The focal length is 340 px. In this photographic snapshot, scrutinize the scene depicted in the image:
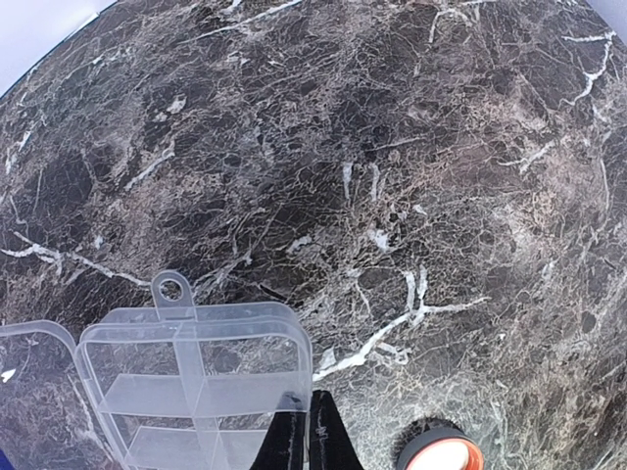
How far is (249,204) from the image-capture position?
198 millimetres

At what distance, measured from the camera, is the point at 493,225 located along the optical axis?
0.622ft

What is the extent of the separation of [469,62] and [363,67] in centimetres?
8.5

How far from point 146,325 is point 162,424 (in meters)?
0.07

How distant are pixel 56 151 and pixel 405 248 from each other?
269mm

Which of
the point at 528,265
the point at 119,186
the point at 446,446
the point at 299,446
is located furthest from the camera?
the point at 119,186

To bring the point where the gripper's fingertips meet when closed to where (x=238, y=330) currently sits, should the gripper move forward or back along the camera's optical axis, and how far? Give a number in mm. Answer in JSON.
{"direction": "forward", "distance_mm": 93}

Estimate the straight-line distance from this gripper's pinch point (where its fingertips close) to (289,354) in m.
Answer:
0.09

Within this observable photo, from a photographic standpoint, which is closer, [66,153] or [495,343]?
[495,343]

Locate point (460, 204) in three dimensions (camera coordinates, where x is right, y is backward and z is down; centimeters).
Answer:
(9.7, -19.3, -2.0)

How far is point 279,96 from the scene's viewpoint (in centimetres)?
21.0

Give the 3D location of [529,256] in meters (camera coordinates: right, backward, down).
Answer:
(0.147, -0.185, 0.013)

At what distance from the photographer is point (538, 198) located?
0.626 ft

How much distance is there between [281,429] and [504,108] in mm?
244

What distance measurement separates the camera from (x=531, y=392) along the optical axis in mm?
170

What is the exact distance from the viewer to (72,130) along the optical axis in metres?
0.21

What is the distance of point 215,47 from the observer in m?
0.22

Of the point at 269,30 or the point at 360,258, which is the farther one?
the point at 269,30

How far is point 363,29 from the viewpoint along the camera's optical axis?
0.714 feet

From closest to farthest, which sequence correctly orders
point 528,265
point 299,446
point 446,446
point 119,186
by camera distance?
point 299,446
point 446,446
point 528,265
point 119,186

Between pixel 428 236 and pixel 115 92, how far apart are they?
251 millimetres

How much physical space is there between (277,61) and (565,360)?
292 mm

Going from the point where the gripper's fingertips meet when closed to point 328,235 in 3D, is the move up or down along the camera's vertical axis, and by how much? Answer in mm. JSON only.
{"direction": "up", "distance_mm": 52}

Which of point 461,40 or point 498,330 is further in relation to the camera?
point 461,40

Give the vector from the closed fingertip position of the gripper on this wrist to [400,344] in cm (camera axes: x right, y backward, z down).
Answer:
(5.5, -8.7, 1.0)

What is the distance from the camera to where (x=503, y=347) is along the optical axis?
176 mm

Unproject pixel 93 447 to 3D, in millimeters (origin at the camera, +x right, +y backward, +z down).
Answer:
(-151, -174, 152)
